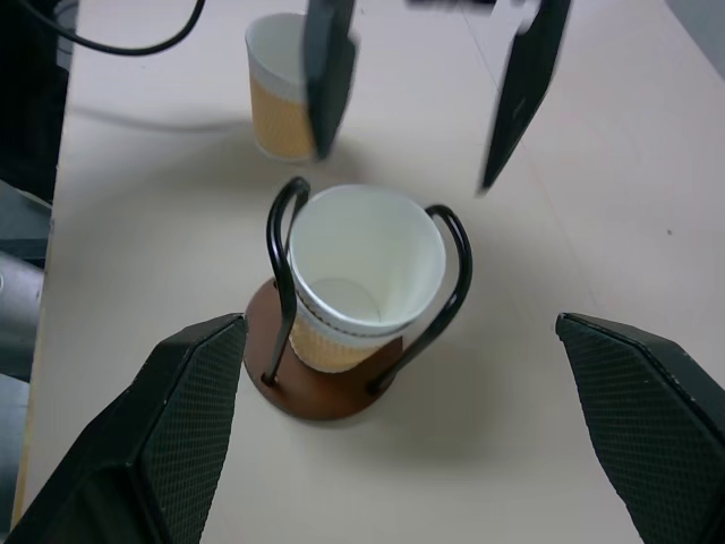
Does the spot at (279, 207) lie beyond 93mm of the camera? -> Yep
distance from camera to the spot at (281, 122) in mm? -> 325mm
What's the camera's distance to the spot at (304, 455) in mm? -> 262mm
